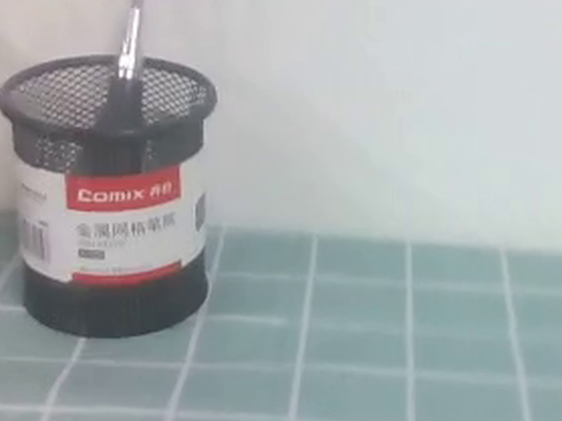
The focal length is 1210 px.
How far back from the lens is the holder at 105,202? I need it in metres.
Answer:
0.507 m
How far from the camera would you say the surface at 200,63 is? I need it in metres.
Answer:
0.588 m
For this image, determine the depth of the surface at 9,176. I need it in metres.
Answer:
0.631 m
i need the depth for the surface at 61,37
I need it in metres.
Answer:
0.598 m
